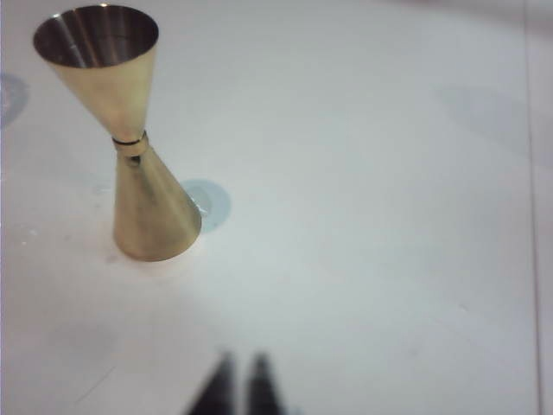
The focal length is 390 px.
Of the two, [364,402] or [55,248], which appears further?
[55,248]

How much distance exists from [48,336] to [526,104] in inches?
16.09

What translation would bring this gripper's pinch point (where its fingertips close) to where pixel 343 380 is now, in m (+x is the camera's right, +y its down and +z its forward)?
(0.040, 0.051, 0.104)

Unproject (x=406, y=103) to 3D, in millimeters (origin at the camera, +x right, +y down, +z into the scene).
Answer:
(110, -90, 346)

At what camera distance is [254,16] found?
41.8 cm

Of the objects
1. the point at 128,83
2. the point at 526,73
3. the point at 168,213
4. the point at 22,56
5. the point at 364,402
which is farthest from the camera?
the point at 526,73

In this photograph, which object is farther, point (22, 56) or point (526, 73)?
point (526, 73)

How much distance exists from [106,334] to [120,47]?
0.140 meters

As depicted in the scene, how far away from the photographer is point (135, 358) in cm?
19.8

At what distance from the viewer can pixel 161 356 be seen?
0.199m

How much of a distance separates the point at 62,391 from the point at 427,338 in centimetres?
18.6

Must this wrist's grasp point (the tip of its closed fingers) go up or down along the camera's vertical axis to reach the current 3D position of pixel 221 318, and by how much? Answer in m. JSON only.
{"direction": "down", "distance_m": 0.024}

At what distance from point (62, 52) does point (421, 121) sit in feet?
0.886

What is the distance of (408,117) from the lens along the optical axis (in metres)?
0.334

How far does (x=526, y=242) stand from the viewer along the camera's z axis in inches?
10.32

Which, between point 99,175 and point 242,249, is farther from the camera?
point 99,175

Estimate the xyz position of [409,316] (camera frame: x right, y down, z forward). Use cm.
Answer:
(7.3, 6.3, 22.3)

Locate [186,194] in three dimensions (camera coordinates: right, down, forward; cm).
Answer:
(-5.7, -0.7, 23.6)

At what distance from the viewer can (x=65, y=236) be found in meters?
0.237

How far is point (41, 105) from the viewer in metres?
0.306

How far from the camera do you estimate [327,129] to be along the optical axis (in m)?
0.316

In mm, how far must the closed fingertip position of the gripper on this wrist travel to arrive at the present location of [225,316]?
123

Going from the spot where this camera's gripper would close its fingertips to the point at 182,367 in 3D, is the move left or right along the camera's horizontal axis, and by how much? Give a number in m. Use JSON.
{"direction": "left", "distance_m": 0.040}

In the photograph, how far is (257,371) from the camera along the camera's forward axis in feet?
0.653

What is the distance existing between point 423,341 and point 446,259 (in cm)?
5.8

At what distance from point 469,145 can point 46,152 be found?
1.047 ft

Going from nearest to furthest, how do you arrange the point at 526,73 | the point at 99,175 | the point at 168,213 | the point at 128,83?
the point at 128,83
the point at 168,213
the point at 99,175
the point at 526,73
